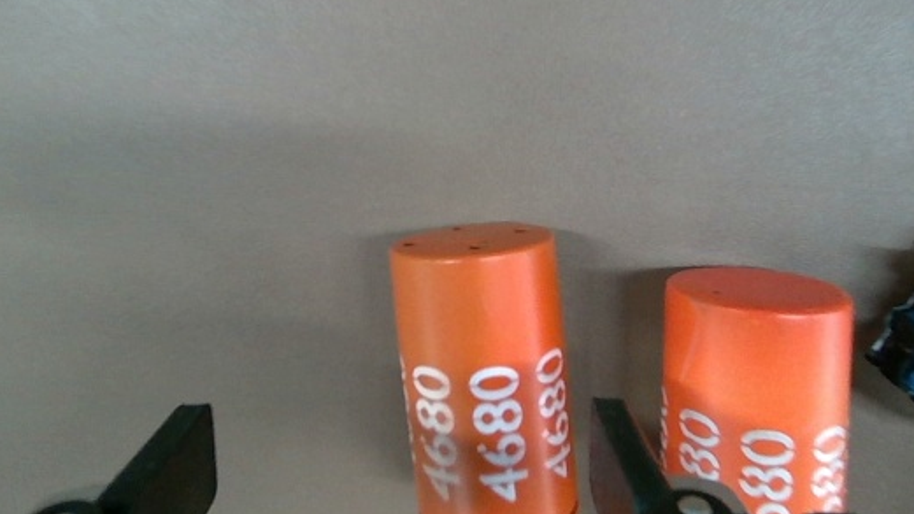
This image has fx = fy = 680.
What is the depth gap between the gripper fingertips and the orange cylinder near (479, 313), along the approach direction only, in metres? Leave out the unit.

0.008

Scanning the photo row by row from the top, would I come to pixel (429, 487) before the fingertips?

no

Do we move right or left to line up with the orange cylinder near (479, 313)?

right

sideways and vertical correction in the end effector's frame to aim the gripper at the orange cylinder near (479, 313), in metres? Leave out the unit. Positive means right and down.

(0.018, -0.024)

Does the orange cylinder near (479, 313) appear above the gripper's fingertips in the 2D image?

yes

